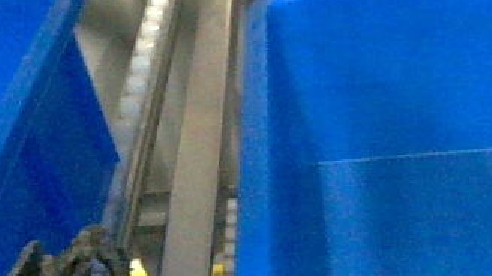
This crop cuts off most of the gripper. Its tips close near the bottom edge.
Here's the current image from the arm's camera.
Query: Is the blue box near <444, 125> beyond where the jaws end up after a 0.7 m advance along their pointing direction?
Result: Nope
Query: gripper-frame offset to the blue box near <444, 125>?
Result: Go 15.6 cm right, 18.4 cm down and 37.4 cm forward.
